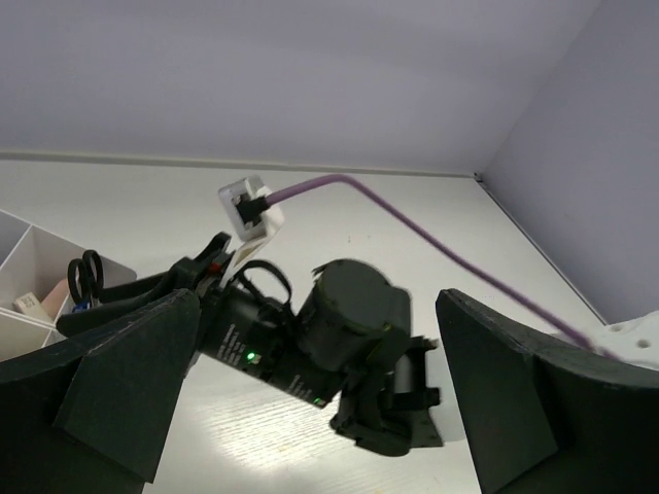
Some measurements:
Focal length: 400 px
The lateral offset of the white organiser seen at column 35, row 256 from the gripper fingertips is 284mm left.
The camera is separated from the white organiser by 390mm.
